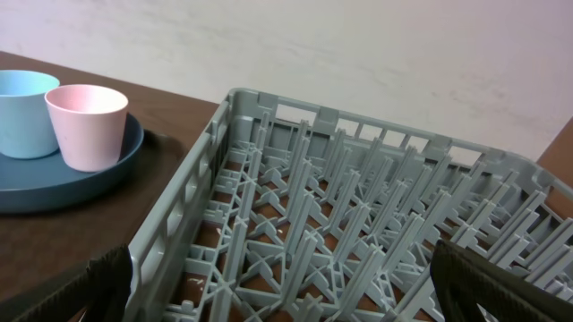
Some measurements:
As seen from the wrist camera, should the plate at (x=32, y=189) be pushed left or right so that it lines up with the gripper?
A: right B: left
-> A
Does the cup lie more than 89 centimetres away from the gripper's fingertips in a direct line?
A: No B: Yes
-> A
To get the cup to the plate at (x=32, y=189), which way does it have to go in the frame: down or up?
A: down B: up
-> A
